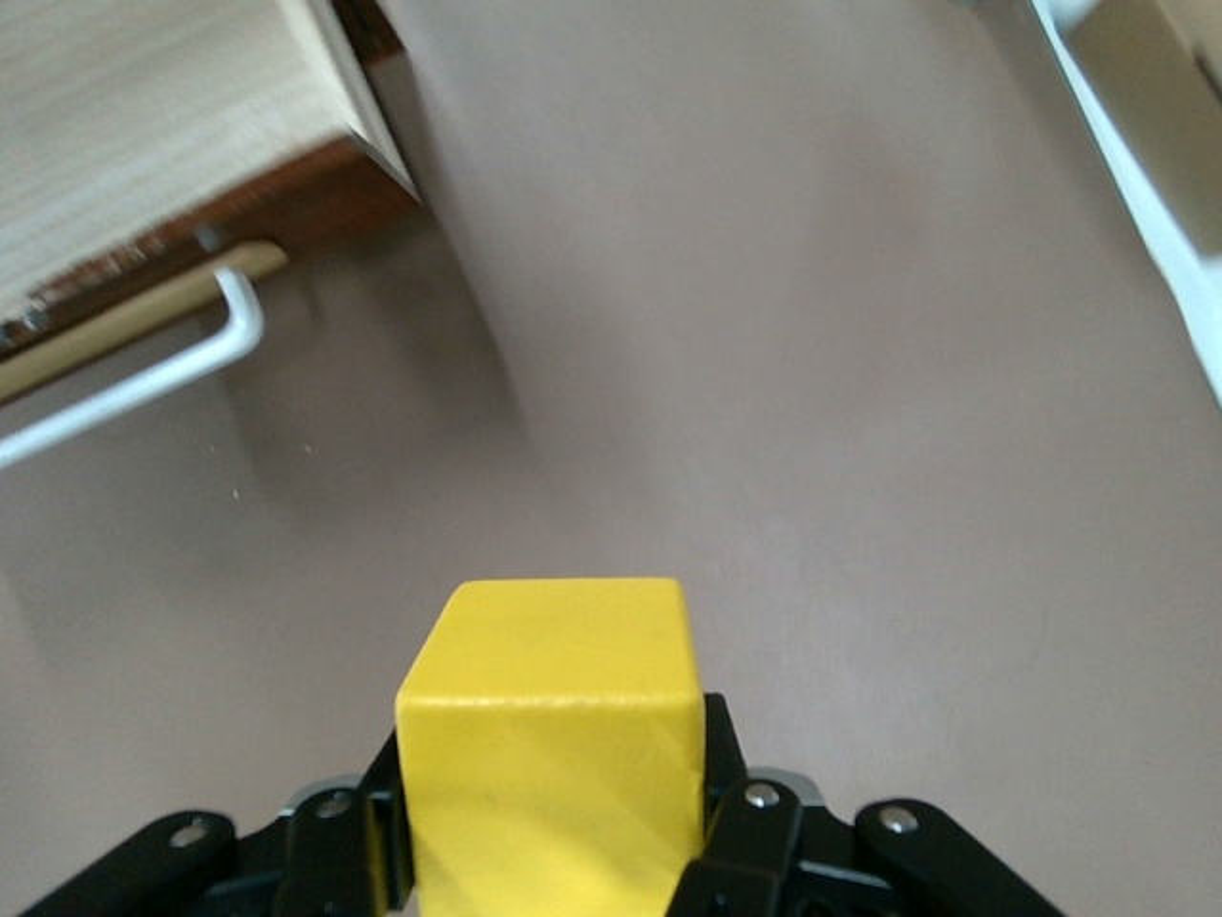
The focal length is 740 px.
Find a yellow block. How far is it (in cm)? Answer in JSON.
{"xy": [548, 705], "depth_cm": 12.1}
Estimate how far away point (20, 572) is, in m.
0.473
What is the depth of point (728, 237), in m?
0.446
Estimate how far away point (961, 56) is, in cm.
43.8
